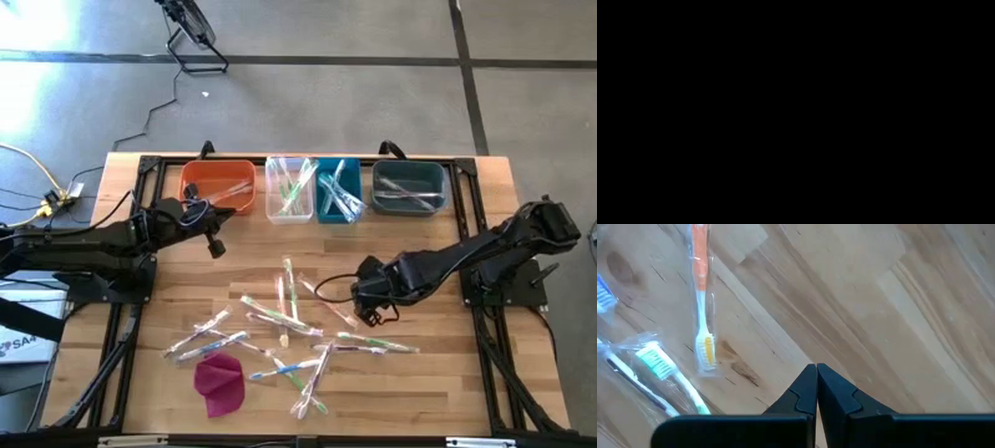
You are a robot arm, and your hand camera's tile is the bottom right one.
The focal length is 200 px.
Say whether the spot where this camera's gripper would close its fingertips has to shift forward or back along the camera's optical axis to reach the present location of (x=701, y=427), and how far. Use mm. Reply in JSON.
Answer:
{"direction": "back", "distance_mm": 75}

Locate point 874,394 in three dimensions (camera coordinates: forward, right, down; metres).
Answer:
(0.184, 0.068, 0.054)

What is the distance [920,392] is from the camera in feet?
0.612

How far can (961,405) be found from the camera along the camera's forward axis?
7.50 inches

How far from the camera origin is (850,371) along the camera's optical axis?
18.0cm

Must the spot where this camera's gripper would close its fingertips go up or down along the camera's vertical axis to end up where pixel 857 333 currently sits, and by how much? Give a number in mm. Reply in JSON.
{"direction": "up", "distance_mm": 20}

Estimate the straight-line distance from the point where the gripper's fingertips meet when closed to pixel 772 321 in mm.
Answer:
77

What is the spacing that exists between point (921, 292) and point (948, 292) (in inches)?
0.98

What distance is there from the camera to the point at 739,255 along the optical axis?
0.165 meters

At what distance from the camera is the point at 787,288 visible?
0.557ft

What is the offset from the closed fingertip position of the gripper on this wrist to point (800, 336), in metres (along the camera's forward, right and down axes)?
(0.065, -0.010, -0.018)

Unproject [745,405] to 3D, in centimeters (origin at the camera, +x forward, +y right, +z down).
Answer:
(17.8, -4.8, 6.2)

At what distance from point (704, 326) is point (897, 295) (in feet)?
0.551

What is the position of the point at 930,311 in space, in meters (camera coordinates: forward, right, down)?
(0.179, 0.117, -0.022)

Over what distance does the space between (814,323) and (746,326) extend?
0.058 meters

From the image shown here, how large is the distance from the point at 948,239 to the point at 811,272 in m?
0.123

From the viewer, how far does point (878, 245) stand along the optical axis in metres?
0.170

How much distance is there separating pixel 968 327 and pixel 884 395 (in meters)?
0.099

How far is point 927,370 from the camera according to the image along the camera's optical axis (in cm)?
18.5

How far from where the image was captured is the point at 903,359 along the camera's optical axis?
0.182 metres

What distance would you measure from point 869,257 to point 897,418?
0.163 metres

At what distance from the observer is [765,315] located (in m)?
0.171
